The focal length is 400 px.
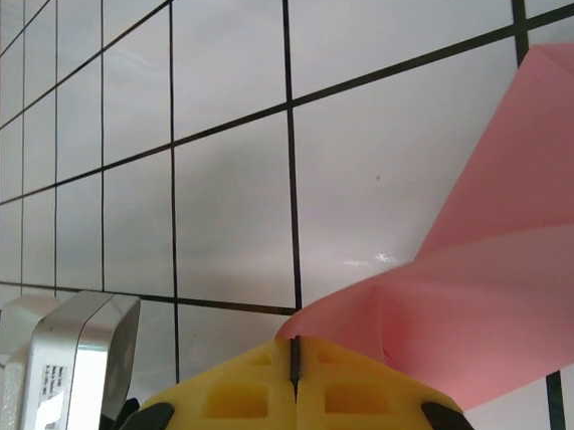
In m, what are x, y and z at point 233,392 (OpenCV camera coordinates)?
(-0.010, 0.032, 0.071)

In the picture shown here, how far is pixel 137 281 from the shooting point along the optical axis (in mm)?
282

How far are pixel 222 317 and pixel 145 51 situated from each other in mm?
199

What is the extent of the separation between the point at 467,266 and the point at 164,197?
0.194 m

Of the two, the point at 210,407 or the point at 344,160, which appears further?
the point at 344,160

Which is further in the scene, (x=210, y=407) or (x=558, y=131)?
(x=558, y=131)

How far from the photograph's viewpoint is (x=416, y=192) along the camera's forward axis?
15.2 cm

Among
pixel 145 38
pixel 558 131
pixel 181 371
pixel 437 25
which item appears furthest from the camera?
pixel 145 38

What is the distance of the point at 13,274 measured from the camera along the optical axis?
466 millimetres

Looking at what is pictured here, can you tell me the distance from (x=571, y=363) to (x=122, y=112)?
1.012ft

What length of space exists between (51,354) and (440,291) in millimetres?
129

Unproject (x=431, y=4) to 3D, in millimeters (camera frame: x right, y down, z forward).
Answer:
(55, -80, 150)

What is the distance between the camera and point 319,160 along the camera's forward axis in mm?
182

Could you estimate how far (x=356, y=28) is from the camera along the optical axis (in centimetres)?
17.1

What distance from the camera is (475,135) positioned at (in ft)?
0.454

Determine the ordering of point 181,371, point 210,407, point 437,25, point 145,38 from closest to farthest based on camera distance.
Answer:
point 210,407, point 437,25, point 181,371, point 145,38

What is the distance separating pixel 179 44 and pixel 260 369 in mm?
240

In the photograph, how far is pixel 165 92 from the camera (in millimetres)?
266

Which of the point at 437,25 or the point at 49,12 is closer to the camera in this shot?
the point at 437,25

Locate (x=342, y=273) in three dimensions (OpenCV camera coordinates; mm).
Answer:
(24, 25, 172)

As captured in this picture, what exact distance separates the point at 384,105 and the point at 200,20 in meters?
0.146

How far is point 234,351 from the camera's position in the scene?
8.44 inches

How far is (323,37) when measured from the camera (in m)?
0.182
